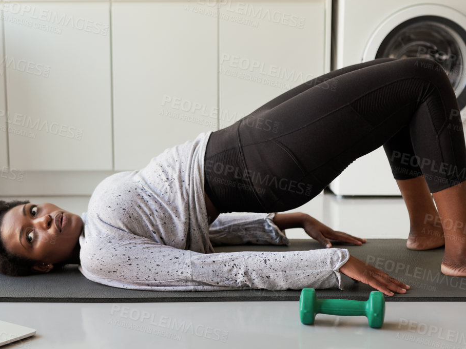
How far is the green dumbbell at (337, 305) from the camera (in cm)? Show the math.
Opposite edges: (299, 306), (384, 309)
Physical span ≈ 20.1 cm
Span in the image = √((384 - 299)² + (309 - 306)²) = 85 px
Focal length ≈ 810 px
Depth = focal length · physical span / span in the image = 810 · 20.1 / 85 = 191.5 cm
